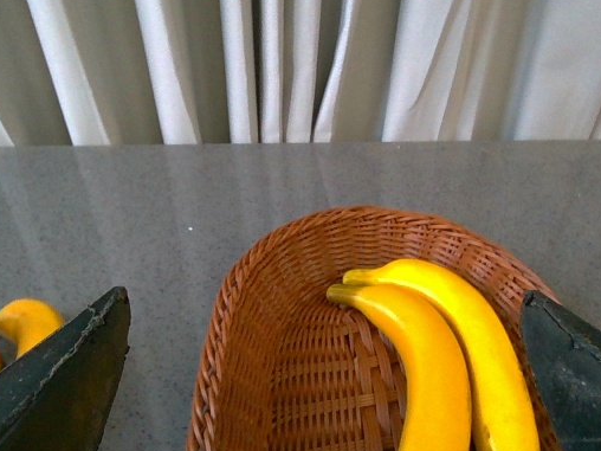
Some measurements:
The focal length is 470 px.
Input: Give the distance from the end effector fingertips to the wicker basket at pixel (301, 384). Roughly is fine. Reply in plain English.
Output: Around 10 inches to the wicker basket.
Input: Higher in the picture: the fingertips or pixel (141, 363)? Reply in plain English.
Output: In the picture, the fingertips appear higher than pixel (141, 363).
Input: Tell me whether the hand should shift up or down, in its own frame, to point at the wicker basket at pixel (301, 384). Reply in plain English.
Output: Move down.
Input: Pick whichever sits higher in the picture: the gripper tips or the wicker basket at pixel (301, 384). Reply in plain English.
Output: The gripper tips are higher in the picture.
